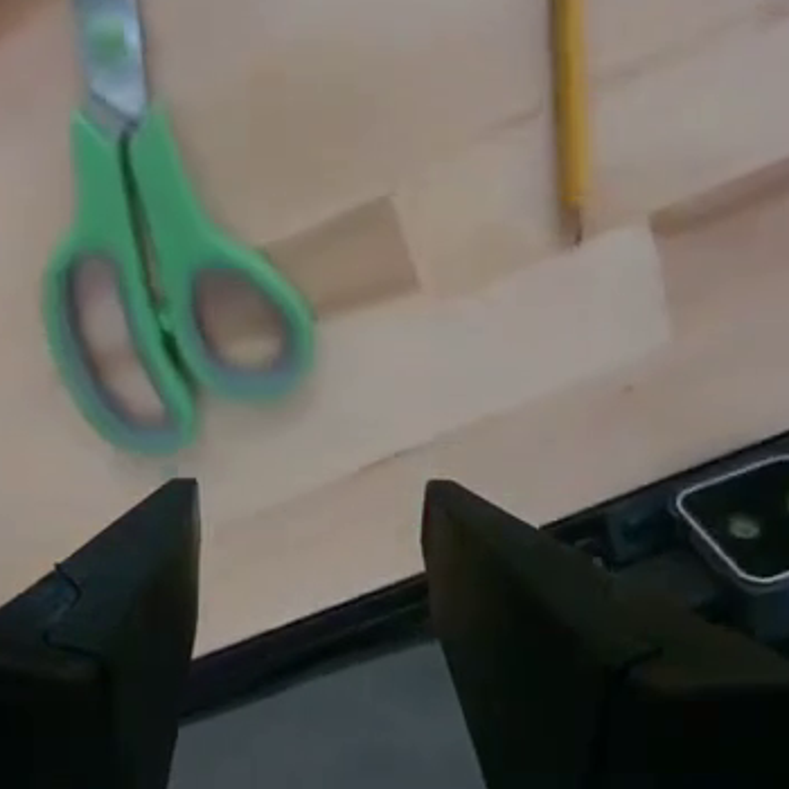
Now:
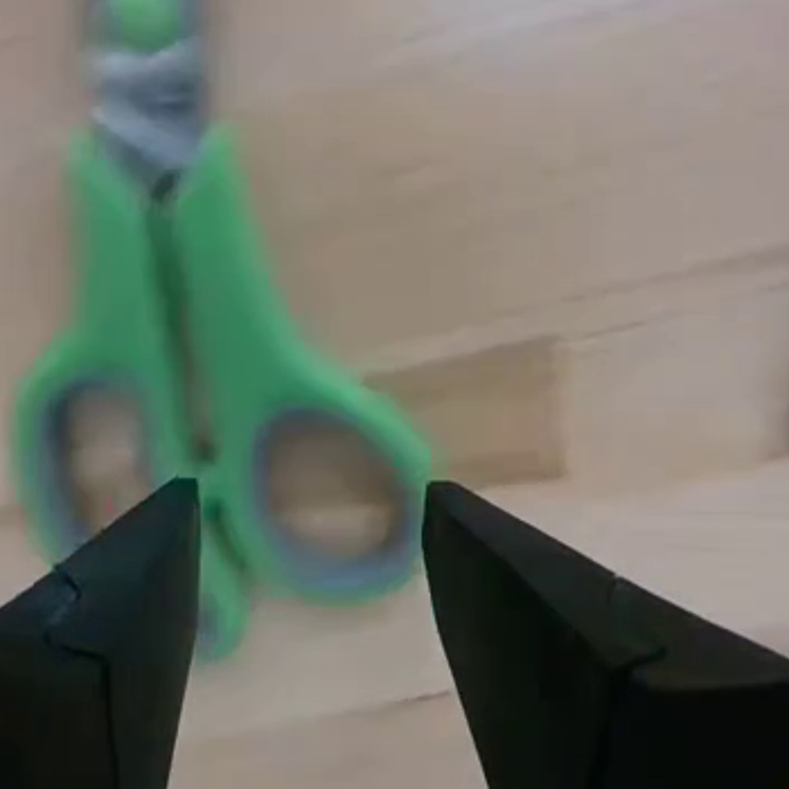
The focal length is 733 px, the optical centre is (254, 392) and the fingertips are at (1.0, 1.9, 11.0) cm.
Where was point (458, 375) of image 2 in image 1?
[333, 232]
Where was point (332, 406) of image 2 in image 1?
[241, 272]
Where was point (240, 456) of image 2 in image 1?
[184, 308]
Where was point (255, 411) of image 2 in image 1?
[190, 273]
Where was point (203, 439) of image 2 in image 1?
[160, 294]
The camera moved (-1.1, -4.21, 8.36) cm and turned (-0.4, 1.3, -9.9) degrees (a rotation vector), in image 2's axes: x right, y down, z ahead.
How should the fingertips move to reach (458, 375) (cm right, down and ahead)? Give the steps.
Match in image 1: (333, 232)
Lens distortion: small
Without the rotation = (333, 232) rotated by (0.4, -1.3, 9.9) degrees = (343, 242)
Shift in y = 242 - 375 = -133 px
Pixels from centre = 242 - 392 = -150 px
Depth = (focal length * move down - pixels from centre * move ahead) / shift = (733 * (-4.21) - (-150) * 8.36) / (-133) = (-3085.93 - (-1254)) / (-133) = -1831.93 / (-133) = 13.8 cm
Right of the camera = (x - centre x) * depth / focal length = (458 - 254) * 13.8 / 733 = 3.8 cm
Down from the camera = (y - centre y) * depth / focal length = (375 - 392) * 13.8 / 733 = -0.3 cm
From the fingertips = (right, down, depth) - fingertips = (3.8, -0.3, 13.8) - (1.0, 1.9, 11.0) = (2.8, -2.2, 2.8) cm
Between the fingers? no
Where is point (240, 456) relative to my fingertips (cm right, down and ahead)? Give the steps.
Match in image 1: (184, 308)
Lens distortion: small
Without the rotation = (184, 308) rotated by (0.4, -1.3, 9.9) degrees = (183, 290)
Shift in y = 290 - 456 = -166 px
Pixels from centre = 290 - 392 = -102 px
Depth = (focal length * move down - pixels from centre * move ahead) / shift = (733 * (-4.21) - (-102) * 8.36) / (-166) = (-3085.93 - (-852.72)) / (-166) = -2233.21 / (-166) = 13.5 cm
Right of the camera = (x - centre x) * depth / focal length = (240 - 254) * 13.5 / 733 = -0.3 cm
Down from the camera = (y - centre y) * depth / focal length = (456 - 392) * 13.5 / 733 = 1.2 cm
From the fingertips = (right, down, depth) - fingertips = (-0.3, 1.2, 13.5) - (1.0, 1.9, 11.0) = (-1.3, -0.7, 2.5) cm
Between the fingers? no
